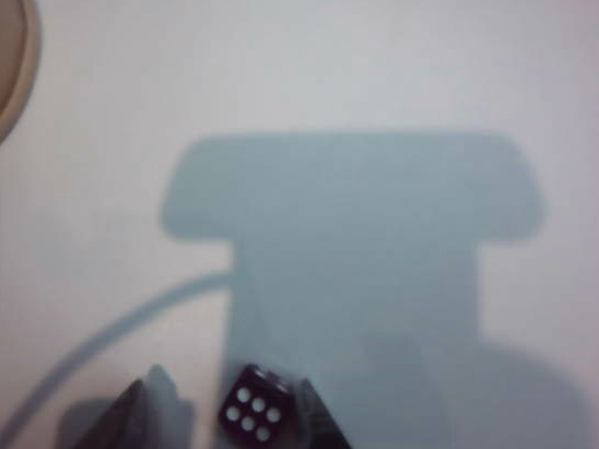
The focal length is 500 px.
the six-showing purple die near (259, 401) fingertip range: 11 mm
